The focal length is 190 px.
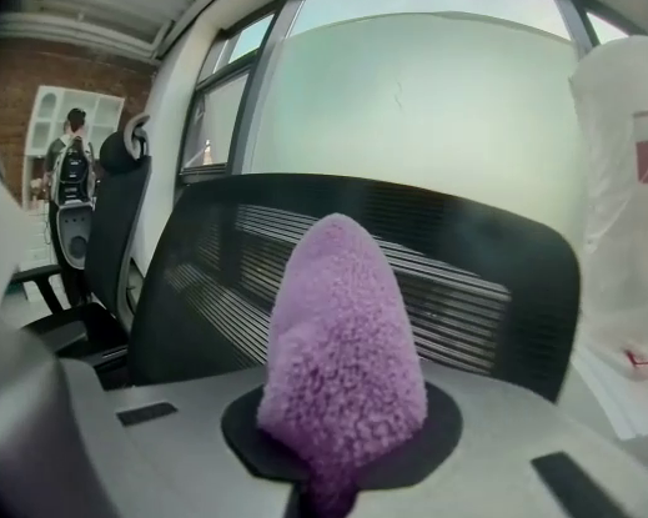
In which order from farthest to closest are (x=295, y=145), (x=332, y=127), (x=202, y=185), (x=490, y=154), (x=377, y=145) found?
1. (x=295, y=145)
2. (x=332, y=127)
3. (x=377, y=145)
4. (x=490, y=154)
5. (x=202, y=185)

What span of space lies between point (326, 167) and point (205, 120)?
1.529 metres

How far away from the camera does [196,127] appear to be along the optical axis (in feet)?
4.454

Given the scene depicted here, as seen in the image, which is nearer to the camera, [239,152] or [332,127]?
[332,127]

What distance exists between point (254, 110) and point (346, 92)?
0.581 m

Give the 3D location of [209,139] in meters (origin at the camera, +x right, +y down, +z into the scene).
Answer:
(-1.047, -1.046, 1.381)

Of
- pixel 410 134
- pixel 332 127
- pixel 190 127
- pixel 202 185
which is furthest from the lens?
pixel 190 127

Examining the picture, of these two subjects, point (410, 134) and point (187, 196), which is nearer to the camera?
point (187, 196)

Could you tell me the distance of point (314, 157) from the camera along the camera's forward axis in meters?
0.821

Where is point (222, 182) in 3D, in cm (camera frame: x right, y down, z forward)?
(-14.4, -10.5, 24.0)

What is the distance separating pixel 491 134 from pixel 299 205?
30.42 inches

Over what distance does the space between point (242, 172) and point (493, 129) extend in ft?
4.066

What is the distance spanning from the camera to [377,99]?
61.8cm

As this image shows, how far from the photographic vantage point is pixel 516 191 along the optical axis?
0.427 m

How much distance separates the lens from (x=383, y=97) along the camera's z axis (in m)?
0.604

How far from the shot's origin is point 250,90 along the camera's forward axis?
0.836 metres

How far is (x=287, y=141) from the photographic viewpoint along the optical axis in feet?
2.907

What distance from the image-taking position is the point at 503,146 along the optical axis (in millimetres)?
417

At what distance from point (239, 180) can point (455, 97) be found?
815mm

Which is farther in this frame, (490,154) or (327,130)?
(327,130)

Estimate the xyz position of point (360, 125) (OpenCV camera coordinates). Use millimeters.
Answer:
(142, -567, 680)

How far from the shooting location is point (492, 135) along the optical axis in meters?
0.429

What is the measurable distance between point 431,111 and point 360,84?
35.3cm
